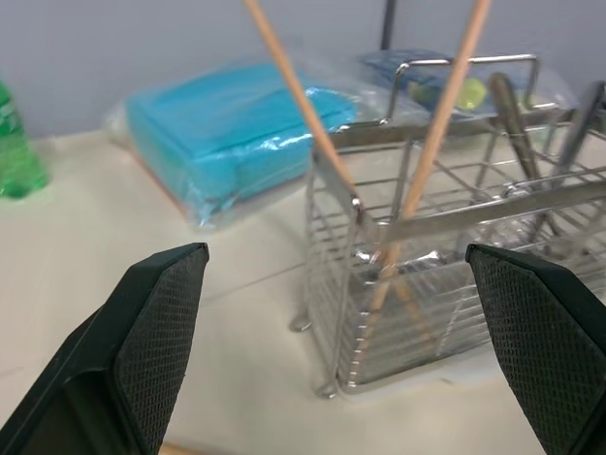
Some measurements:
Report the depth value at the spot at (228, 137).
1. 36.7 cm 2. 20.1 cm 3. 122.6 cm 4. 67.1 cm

1. 36.7 cm

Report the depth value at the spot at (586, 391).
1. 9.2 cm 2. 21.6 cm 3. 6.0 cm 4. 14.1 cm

3. 6.0 cm

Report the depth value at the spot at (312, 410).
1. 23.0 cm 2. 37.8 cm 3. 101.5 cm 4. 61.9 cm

1. 23.0 cm

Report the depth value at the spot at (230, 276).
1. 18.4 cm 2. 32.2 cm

2. 32.2 cm

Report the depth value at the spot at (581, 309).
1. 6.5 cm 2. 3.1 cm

1. 6.5 cm

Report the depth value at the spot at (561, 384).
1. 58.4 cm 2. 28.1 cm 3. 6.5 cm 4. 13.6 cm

3. 6.5 cm

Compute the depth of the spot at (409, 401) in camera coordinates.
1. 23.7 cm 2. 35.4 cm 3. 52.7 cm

1. 23.7 cm

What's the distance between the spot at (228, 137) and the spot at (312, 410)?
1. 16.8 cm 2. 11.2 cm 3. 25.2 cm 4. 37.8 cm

3. 25.2 cm

